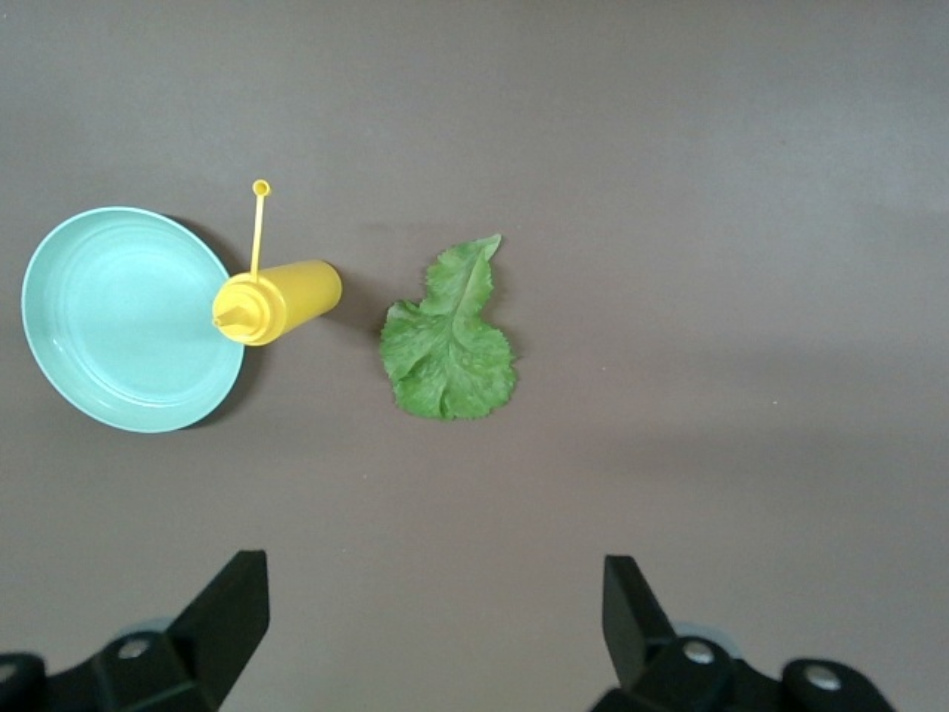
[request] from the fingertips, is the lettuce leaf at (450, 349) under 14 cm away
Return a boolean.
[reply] false
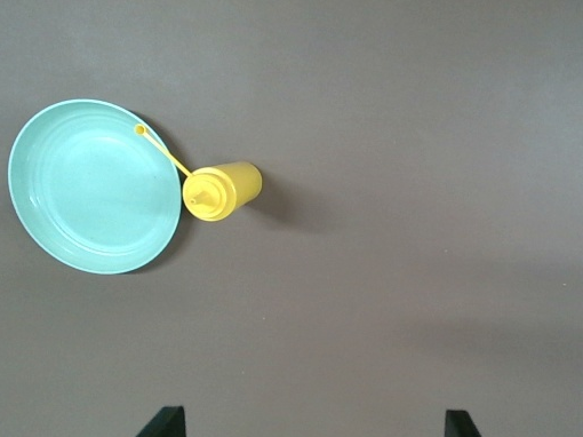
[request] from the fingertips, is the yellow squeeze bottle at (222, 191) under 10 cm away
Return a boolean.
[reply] false
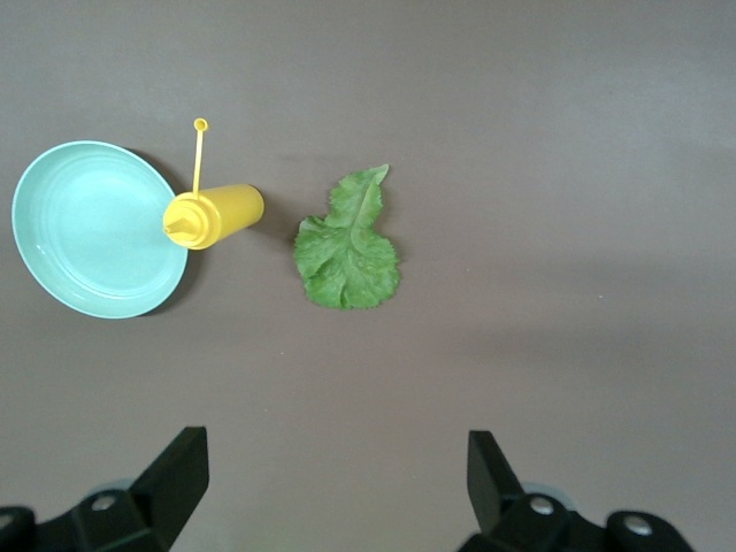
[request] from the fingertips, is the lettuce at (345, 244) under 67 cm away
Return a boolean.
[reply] true
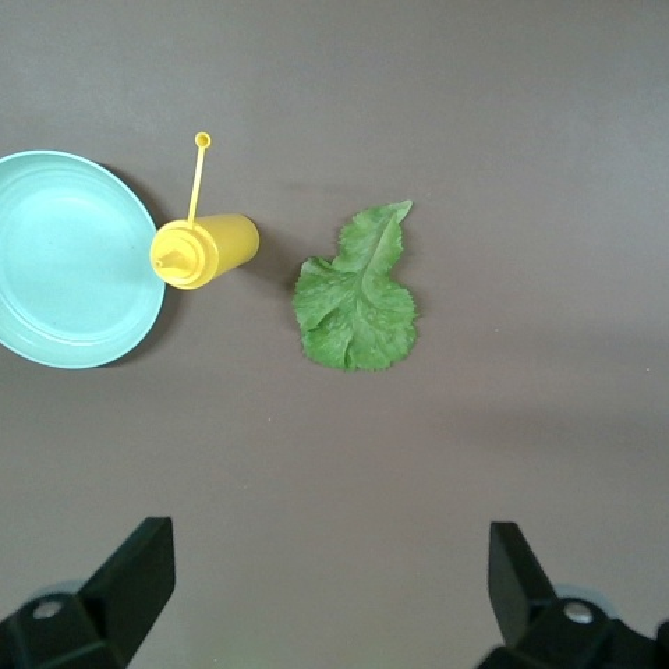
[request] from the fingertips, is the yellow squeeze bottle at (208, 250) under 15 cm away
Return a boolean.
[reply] false
